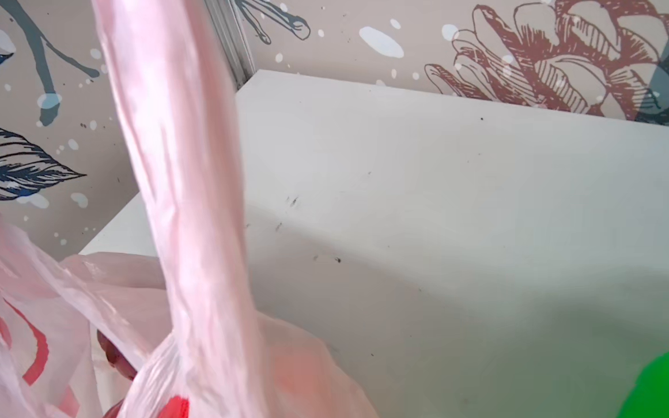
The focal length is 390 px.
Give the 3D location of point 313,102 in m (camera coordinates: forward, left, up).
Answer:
(0.573, 0.035, 0.141)

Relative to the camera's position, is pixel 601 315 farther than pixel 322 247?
No

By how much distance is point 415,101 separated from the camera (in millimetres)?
528

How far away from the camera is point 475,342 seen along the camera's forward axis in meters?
0.32

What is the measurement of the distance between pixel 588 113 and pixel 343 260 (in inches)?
12.02

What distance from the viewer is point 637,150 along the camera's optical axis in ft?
1.35

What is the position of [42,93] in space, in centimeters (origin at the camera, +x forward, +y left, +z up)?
(45.6, 37.6, 14.0)

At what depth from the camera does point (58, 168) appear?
49.1 centimetres

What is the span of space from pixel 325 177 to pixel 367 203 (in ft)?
0.22

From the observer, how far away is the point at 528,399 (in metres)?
0.29

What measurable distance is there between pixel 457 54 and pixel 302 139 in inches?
8.14

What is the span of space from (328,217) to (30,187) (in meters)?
0.40

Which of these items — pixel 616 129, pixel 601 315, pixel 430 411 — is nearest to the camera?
pixel 430 411

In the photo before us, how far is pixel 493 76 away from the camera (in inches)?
19.66

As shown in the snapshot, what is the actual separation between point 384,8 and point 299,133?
17.5 cm

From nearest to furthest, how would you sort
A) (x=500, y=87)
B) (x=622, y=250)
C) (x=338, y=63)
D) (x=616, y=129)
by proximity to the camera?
(x=622, y=250) < (x=616, y=129) < (x=500, y=87) < (x=338, y=63)

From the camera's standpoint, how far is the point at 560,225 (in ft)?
1.23

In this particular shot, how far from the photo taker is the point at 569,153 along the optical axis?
42.7 centimetres

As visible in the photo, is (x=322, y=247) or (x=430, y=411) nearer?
(x=430, y=411)

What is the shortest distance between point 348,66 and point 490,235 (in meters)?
0.33

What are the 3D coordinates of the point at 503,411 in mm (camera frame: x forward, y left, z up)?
(287, -116, -134)

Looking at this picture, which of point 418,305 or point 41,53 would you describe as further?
point 41,53

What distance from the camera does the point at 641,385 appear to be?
200mm
